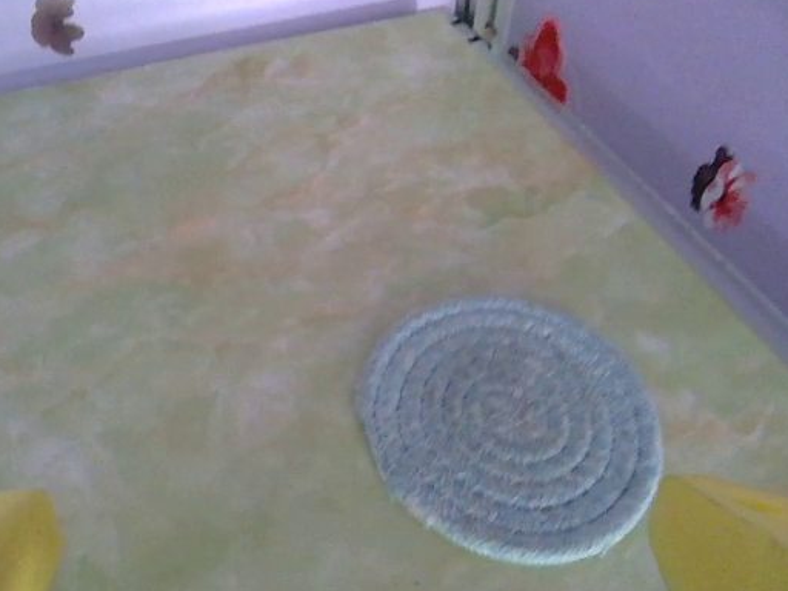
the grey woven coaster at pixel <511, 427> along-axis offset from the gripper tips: 11 centimetres.
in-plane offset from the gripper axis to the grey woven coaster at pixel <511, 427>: Right: 6 centimetres, then down: 7 centimetres.
